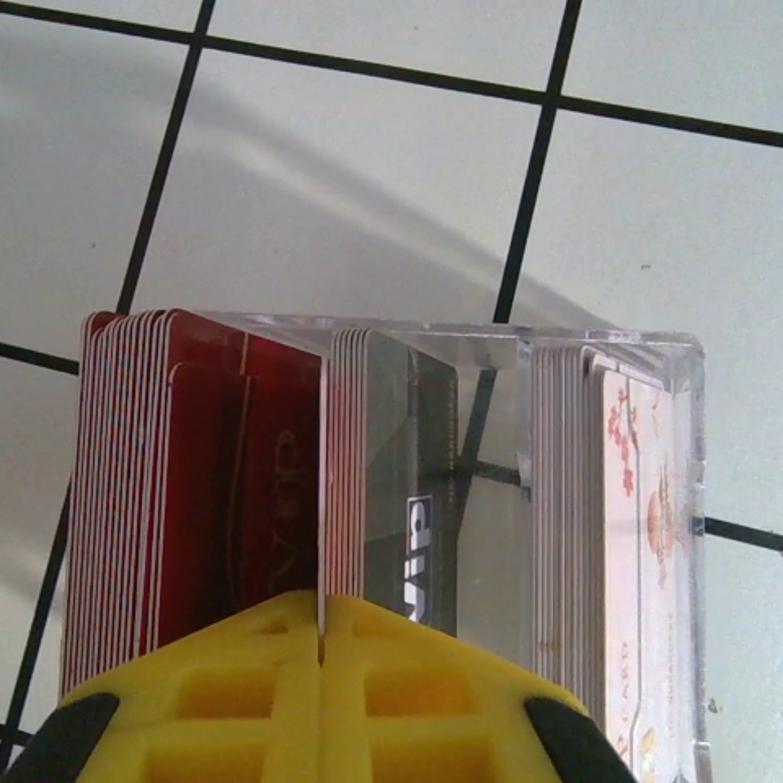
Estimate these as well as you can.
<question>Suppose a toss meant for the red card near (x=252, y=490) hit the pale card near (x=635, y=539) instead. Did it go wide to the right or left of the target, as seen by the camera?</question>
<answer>right</answer>
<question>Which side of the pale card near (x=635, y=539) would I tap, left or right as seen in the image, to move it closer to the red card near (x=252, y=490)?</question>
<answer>right</answer>
